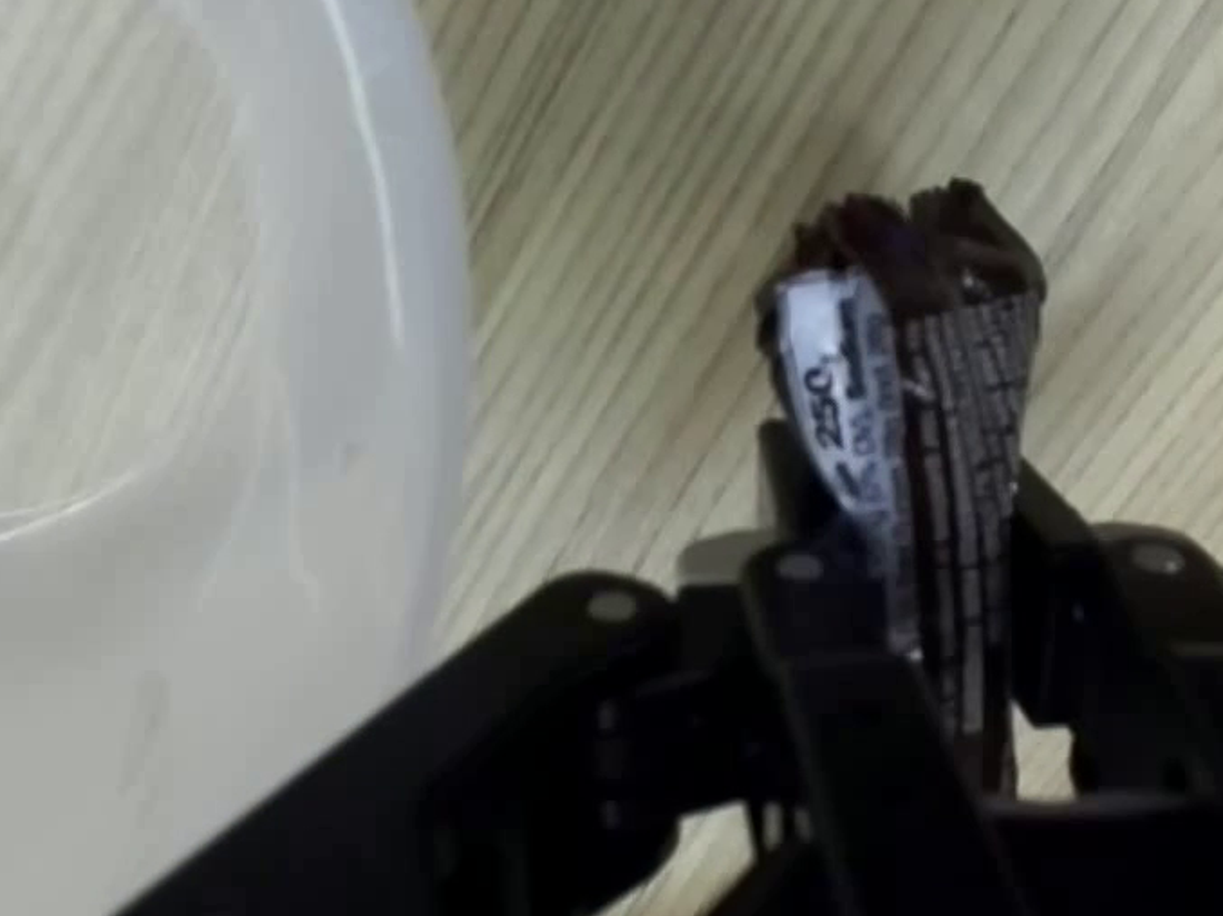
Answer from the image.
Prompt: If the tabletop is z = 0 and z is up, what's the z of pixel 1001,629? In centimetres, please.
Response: It's 7.0 cm up.

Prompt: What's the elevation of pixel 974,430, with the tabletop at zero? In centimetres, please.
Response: It's 6.6 cm up.

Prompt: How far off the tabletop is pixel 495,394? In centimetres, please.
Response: Its height is 0.0 cm.

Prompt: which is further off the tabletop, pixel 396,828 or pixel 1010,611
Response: It's pixel 396,828.

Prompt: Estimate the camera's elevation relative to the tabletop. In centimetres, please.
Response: The camera is at 20.2 cm.

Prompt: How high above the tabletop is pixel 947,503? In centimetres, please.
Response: It's 6.9 cm up.

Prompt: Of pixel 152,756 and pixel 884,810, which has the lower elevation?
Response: Pixel 152,756 is lower.

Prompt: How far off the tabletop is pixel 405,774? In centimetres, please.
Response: It's 11.6 cm up.

